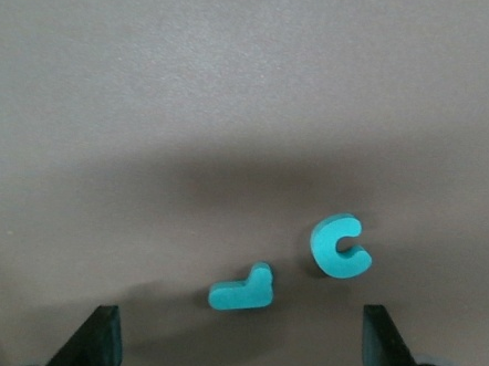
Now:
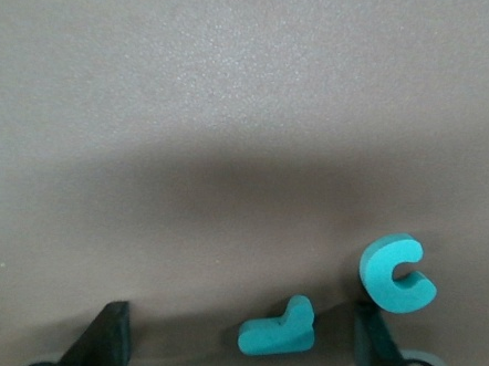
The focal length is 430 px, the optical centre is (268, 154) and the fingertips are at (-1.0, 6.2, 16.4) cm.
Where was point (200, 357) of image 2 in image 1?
[177, 312]
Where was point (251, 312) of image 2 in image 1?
[220, 274]
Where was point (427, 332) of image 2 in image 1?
[363, 293]
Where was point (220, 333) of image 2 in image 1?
[193, 292]
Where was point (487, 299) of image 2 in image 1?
[414, 268]
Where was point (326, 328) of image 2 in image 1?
[282, 288]
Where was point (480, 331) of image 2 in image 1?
[408, 294]
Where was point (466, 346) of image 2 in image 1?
[396, 307]
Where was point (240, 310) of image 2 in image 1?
[210, 272]
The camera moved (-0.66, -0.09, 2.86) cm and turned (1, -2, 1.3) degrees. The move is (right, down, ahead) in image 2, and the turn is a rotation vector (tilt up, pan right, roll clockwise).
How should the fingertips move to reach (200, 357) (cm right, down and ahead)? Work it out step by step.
Same point in image 1: (177, 312)
Lens distortion: small
With the camera's turn undone = (177, 312) rotated by (-1, 2, -1.3) degrees = (196, 321)
Disparity in y = 321 - 357 = -36 px
Pixels from centre = 321 - 154 = 167 px
Depth = (focal length * move down - pixels from centre * move ahead) / disparity = (430 * (-0.09) - 167 * 2.86) / (-36) = (-38.7 - 477.62) / (-36) = -516.32 / (-36) = 14.3 cm
Right of the camera = (x - centre x) * depth / focal length = (200 - 268) * 14.3 / 430 = -2.3 cm
Down from the camera = (y - centre y) * depth / focal length = (357 - 154) * 14.3 / 430 = 6.8 cm
Offset = (right, down, depth) - fingertips = (-2.3, 6.8, 14.3) - (-1.0, 6.2, 16.4) = (-1.3, 0.6, -2.1) cm
Would closing now pinch that exact spot? yes
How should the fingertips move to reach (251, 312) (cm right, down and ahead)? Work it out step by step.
Same point in image 1: (220, 274)
Lens distortion: small
With the camera's turn undone = (220, 274) rotated by (-1, 2, -1.3) degrees = (238, 283)
Disparity in y = 283 - 312 = -29 px
Pixels from centre = 283 - 154 = 129 px
Depth = (focal length * move down - pixels from centre * move ahead) / disparity = (430 * (-0.09) - 129 * 2.86) / (-29) = (-38.7 - 368.94) / (-29) = -407.64 / (-29) = 14.1 cm
Right of the camera = (x - centre x) * depth / focal length = (251 - 268) * 14.1 / 430 = -0.6 cm
Down from the camera = (y - centre y) * depth / focal length = (312 - 154) * 14.1 / 430 = 5.2 cm
Offset = (right, down, depth) - fingertips = (-0.6, 5.2, 14.1) - (-1.0, 6.2, 16.4) = (0.4, -1.0, -2.3) cm
Would closing now pinch that exact spot? maybe
